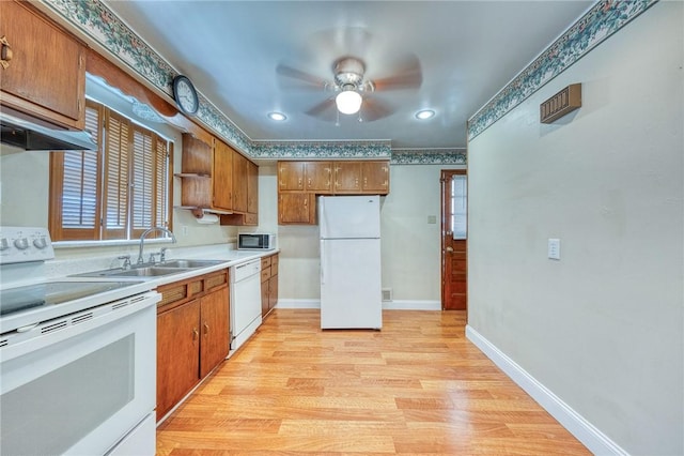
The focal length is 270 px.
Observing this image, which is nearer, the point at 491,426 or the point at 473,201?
the point at 491,426

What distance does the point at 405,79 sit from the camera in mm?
2080

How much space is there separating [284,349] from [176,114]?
7.41 ft

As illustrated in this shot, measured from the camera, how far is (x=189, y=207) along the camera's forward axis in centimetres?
265

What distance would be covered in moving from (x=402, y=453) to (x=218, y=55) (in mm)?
2613

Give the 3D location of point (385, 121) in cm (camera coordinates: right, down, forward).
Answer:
(47, -115, 290)

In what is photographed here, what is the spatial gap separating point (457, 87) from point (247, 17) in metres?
1.65

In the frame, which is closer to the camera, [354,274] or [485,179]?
[485,179]

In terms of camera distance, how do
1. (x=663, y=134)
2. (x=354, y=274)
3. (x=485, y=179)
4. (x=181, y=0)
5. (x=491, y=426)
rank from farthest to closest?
1. (x=354, y=274)
2. (x=485, y=179)
3. (x=491, y=426)
4. (x=181, y=0)
5. (x=663, y=134)

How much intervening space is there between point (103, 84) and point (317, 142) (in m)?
2.32

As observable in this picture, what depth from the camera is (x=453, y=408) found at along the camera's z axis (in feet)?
5.79

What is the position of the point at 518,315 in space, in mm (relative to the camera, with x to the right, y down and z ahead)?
(1336, 658, 2029)

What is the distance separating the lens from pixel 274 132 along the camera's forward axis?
323 cm

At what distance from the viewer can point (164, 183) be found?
2.46 metres

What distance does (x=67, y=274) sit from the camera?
1536 mm

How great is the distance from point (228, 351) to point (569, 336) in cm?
251

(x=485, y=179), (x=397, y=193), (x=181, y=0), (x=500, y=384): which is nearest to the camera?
(x=181, y=0)

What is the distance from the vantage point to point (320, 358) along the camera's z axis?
246 centimetres

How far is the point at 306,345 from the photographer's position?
274 cm

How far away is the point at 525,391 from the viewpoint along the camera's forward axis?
6.31ft

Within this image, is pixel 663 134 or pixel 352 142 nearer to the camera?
pixel 663 134

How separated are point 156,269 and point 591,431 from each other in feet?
9.27

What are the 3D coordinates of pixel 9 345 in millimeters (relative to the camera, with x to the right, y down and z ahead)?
(-931, 327, 751)
